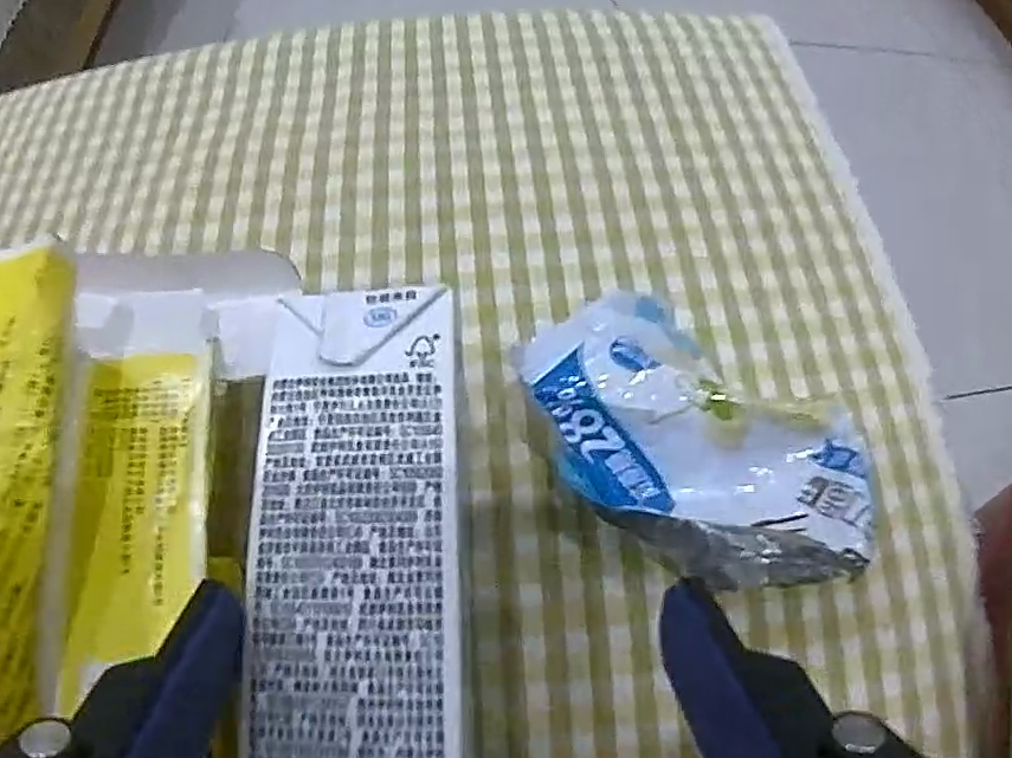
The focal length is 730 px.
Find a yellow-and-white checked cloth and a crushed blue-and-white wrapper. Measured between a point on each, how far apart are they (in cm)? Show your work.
Yellow-and-white checked cloth: at (577, 159), depth ~ 22.8 cm
Crushed blue-and-white wrapper: at (706, 464), depth ~ 14.9 cm
Difference across the image ~ 9.4 cm
Depth difference = 22.8 - 14.9 = 7.9 cm
Total distance = sqrt(difference across the image**2 + depth difference**2) = sqrt(9.4**2 + 7.9**2) = 12.3 cm
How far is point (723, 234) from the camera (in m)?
0.212
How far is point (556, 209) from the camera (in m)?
0.219
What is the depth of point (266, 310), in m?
0.161
